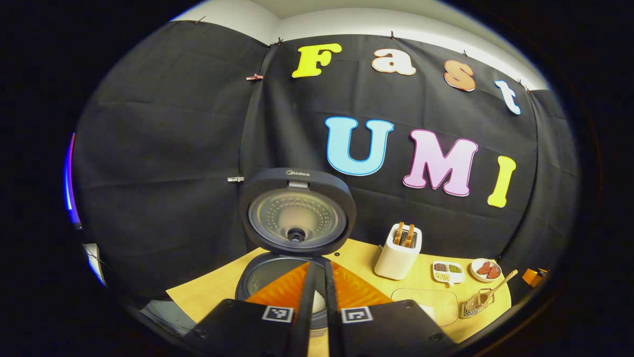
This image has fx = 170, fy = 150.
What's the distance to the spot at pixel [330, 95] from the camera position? It's about 31 in away.
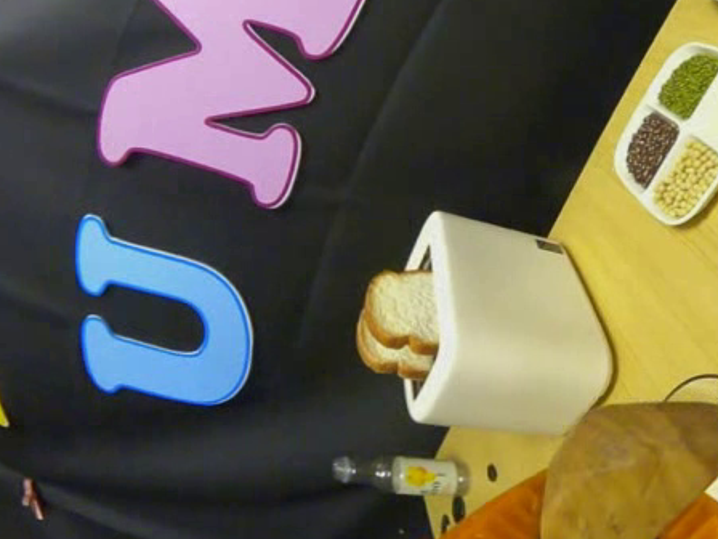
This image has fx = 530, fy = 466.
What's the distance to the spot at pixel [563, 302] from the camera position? It's about 17 in away.
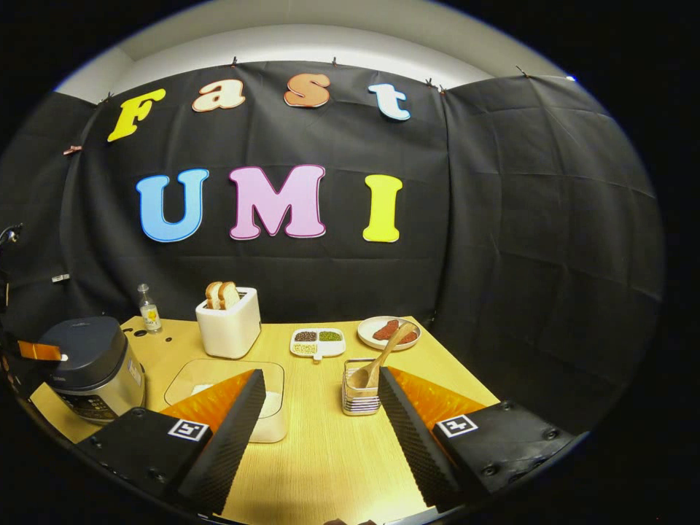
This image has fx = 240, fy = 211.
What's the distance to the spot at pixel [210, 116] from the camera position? It's about 26 in away.
